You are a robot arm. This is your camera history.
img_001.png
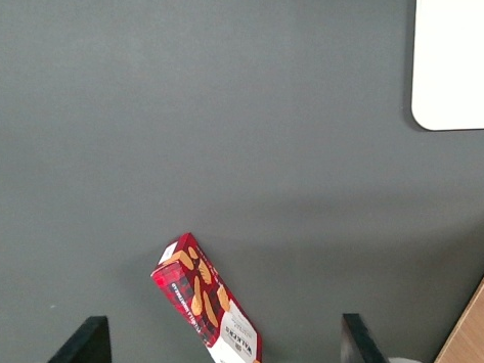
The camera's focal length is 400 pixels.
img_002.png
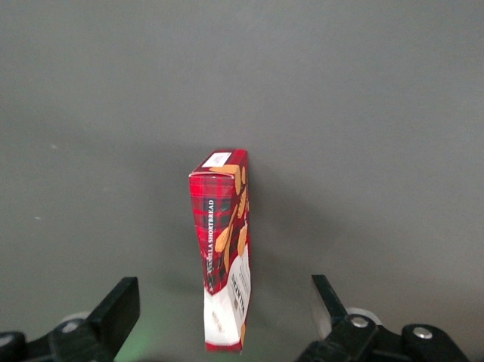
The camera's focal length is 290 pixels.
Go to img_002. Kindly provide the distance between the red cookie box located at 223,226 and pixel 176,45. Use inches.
About 8.1 inches apart.
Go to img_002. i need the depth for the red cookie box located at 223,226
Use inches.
11.0 inches, roughly.
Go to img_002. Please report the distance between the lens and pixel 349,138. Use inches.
13.3 inches, roughly.
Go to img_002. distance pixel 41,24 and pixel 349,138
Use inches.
It's about 14.5 inches.
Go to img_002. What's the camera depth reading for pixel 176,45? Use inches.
Somewhere near 12.6 inches.
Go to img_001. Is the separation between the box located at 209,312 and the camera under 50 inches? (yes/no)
yes
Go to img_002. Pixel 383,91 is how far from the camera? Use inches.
12.5 inches from the camera.
